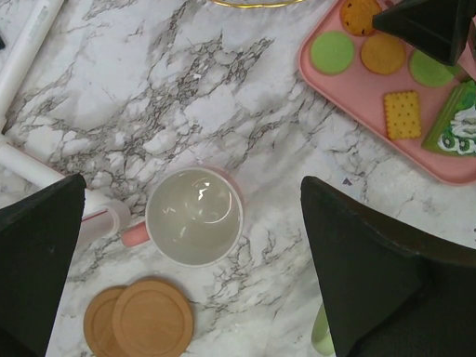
you're the gripper. is the pink mug at 193,208 less than 10 cm from your fingertips?
A: No B: Yes
A
How far ahead of your fingertips is the brown coaster at 152,315, counting only the way the gripper faces?
A: 2 cm B: 5 cm
A
from the fingertips, is the green cake slice at 458,131 under 60 cm away
A: Yes B: No
A
Is the brown coaster at 152,315 left or right of the robot hand?
A: right B: left
B
What's the left-right separation from the fingertips to the green mug at 322,342?
A: 10 cm to the right B: 10 cm to the left
A
